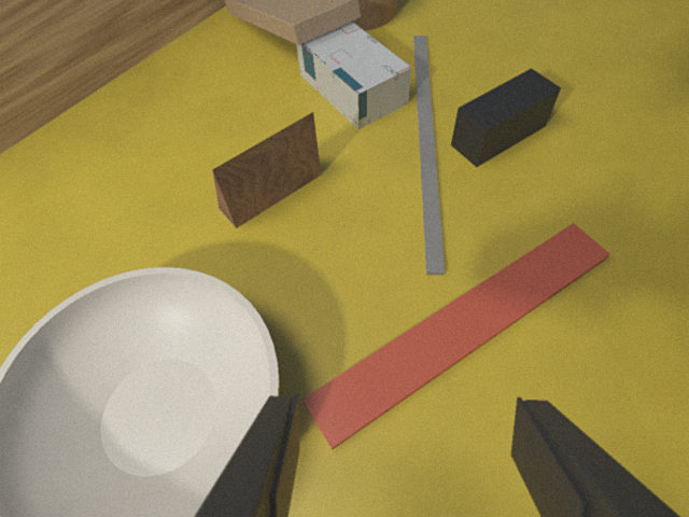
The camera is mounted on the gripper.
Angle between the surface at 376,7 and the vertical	1°
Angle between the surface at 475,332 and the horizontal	0°
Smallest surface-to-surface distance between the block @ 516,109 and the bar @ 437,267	11mm
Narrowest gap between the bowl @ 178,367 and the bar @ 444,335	19mm
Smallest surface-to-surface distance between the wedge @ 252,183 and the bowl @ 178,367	51mm
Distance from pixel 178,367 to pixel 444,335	138mm
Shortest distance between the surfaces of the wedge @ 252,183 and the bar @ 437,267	65mm
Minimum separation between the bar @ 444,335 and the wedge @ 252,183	115mm
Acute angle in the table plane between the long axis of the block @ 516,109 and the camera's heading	60°
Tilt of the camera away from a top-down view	32°
